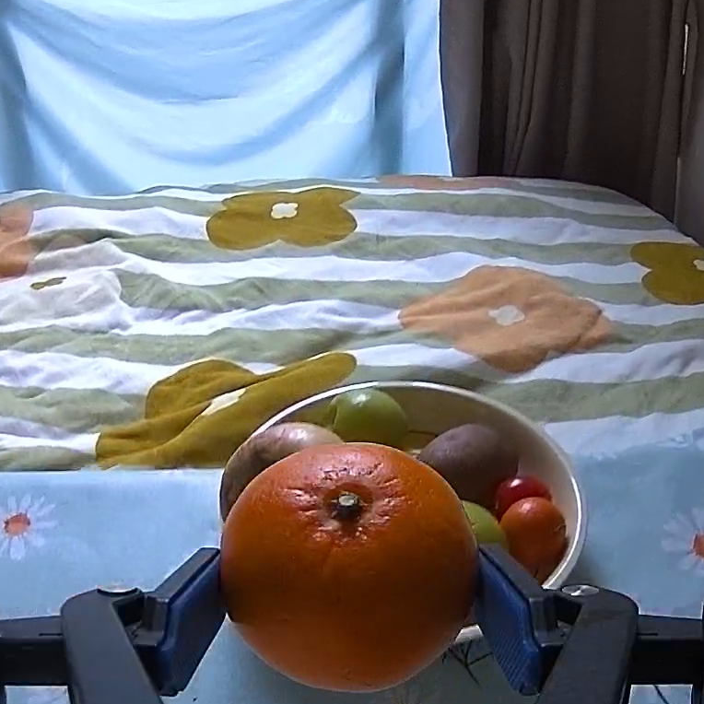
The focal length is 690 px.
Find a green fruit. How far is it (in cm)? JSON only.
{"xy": [373, 417], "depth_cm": 39.7}
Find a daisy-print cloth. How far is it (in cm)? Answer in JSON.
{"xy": [686, 525], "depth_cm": 38.4}
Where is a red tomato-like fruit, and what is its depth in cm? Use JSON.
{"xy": [517, 488], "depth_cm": 36.7}
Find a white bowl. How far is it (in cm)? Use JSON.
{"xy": [435, 409], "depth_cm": 44.2}
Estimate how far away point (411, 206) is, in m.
1.198
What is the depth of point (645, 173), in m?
1.438
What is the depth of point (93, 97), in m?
1.440
